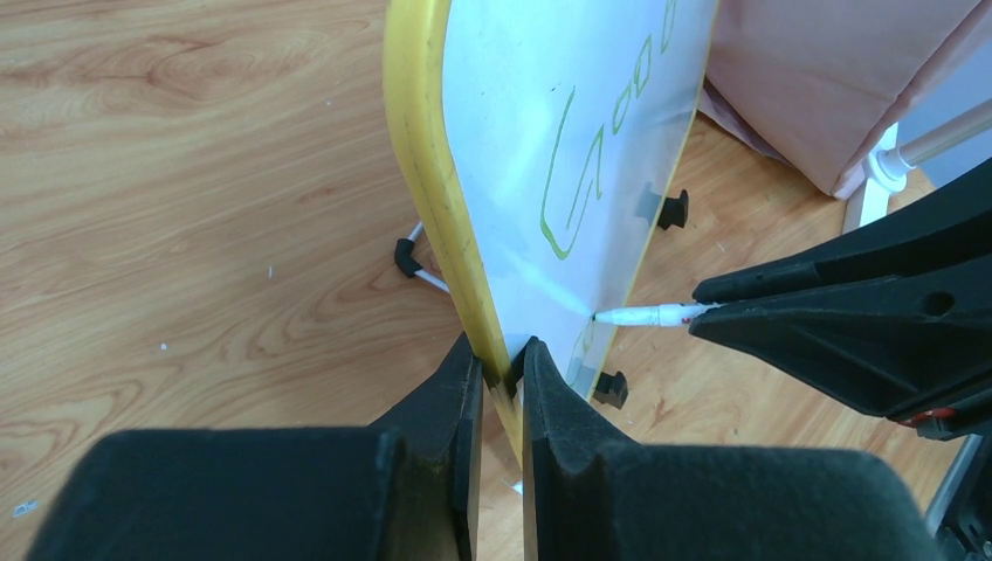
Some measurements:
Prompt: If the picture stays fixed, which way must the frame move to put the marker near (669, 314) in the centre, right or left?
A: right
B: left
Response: A: right

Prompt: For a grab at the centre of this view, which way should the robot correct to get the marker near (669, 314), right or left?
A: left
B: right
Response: B: right

